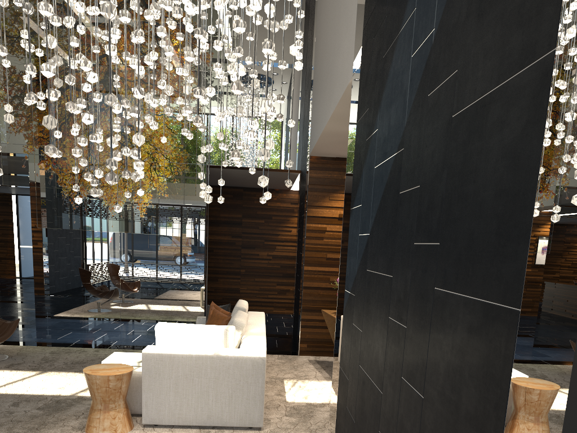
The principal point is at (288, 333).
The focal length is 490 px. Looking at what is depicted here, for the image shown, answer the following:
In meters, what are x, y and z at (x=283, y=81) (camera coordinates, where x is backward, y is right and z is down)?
(-7.69, -0.08, -3.98)

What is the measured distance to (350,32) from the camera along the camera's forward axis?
3.62 m

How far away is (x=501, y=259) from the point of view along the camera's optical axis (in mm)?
1220

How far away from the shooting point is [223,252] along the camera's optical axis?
11.0 meters

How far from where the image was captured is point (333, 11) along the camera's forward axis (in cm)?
463

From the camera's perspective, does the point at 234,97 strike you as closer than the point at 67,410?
No

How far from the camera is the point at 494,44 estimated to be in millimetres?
1304

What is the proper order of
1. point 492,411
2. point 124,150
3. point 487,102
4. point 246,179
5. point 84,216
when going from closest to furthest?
point 492,411 → point 487,102 → point 124,150 → point 84,216 → point 246,179

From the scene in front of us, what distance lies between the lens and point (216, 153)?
7836 mm

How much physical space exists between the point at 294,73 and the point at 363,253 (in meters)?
6.05

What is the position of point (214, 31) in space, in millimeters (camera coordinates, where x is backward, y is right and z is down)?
(-2195, -335, -1361)

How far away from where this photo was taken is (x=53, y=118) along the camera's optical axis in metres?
1.66

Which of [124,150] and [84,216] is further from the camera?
[84,216]

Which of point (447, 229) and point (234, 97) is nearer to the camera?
point (447, 229)

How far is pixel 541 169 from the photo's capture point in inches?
41.8

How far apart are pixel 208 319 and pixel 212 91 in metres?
3.84

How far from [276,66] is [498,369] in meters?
7.76

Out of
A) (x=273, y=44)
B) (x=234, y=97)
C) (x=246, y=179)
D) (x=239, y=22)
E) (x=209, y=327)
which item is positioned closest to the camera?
(x=239, y=22)

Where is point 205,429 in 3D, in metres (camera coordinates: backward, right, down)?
(-4.17, -0.71, 0.82)

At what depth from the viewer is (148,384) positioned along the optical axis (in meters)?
4.05

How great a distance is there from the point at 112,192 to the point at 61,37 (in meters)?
2.10

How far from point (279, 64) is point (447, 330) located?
158 cm

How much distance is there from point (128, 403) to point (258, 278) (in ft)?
23.3
